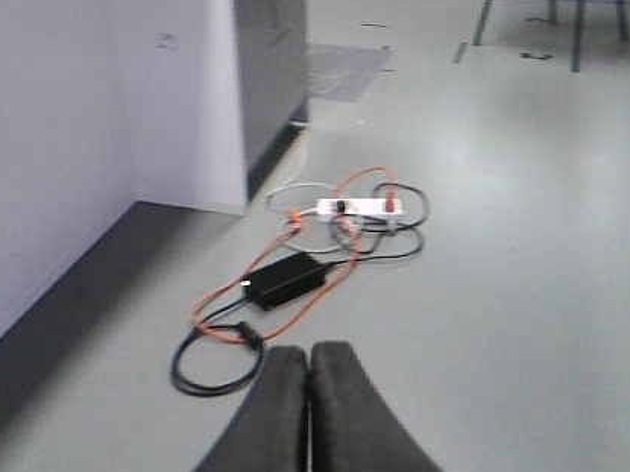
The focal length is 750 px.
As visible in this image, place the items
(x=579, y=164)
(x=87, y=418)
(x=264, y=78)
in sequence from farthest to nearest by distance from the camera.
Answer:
(x=579, y=164), (x=264, y=78), (x=87, y=418)

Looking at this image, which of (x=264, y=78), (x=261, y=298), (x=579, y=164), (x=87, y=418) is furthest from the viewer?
(x=579, y=164)

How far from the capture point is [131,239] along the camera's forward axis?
1.849 meters

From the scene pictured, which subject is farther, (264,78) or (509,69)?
(509,69)

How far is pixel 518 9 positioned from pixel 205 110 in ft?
7.431

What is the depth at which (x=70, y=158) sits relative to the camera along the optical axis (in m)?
1.677

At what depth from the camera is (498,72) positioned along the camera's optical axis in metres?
2.866

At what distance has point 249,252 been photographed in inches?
70.82

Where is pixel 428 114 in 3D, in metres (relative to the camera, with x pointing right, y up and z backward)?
(0.385, 0.411, -2.530)

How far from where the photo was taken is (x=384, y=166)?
2.202 metres

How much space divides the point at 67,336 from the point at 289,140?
3.333 feet

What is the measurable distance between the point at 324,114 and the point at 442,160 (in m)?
0.492

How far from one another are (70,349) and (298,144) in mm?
1060

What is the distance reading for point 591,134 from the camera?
7.821ft

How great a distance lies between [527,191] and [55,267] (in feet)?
4.072

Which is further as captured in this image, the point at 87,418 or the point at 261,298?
the point at 261,298

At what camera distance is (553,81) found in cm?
278.5

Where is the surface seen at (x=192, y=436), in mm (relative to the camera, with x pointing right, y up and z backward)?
(-213, -347, -1315)

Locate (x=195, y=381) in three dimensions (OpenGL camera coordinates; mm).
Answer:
(-226, -275, -1426)

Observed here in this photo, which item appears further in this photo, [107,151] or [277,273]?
[107,151]

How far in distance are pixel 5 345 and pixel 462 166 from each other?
52.29 inches

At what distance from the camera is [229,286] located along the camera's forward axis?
1682mm

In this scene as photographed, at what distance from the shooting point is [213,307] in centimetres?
161.7
